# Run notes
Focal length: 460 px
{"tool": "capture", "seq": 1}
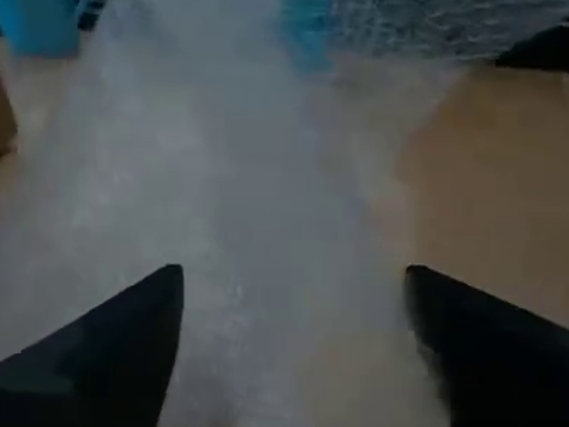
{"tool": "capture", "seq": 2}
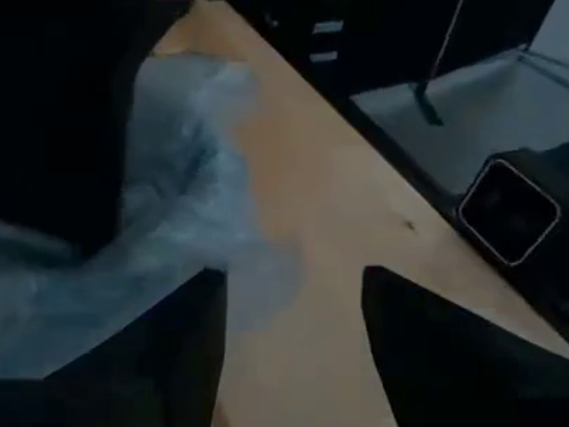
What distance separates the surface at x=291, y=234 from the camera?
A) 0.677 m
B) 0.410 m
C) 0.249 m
C

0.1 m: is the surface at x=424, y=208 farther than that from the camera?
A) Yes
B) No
A

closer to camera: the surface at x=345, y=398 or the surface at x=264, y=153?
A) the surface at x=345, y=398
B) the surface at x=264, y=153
A

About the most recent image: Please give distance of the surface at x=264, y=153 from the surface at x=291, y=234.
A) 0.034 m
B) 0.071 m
B

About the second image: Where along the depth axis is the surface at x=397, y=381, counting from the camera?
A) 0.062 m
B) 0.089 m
B

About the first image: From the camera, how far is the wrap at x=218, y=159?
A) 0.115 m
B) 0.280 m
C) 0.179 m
B

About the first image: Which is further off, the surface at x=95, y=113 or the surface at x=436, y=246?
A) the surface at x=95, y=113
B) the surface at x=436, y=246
A

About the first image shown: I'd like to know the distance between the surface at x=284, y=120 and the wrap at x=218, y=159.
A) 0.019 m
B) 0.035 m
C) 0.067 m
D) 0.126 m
C

